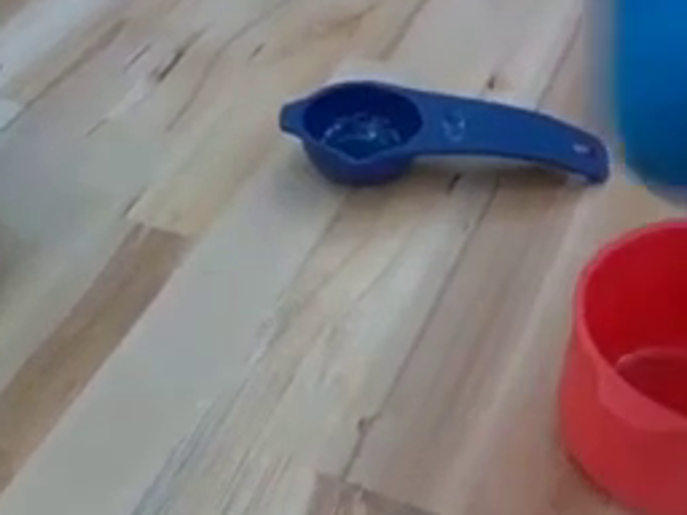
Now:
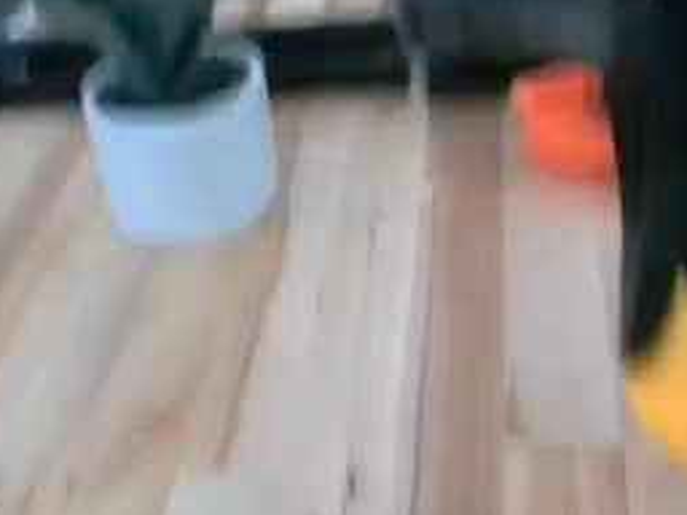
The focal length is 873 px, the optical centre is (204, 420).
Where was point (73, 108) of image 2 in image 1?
out of view
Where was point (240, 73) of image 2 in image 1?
out of view
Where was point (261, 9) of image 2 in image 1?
out of view
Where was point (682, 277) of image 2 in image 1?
out of view
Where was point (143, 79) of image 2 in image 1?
out of view
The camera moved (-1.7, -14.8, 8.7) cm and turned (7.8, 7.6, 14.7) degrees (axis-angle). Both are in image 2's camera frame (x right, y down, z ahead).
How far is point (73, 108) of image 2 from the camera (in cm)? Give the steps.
Same point in image 1: out of view, so can't triangulate
Depth ≈ 61.2 cm
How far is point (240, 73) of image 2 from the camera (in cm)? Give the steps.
Same point in image 1: out of view, so can't triangulate
Depth ≈ 46.1 cm
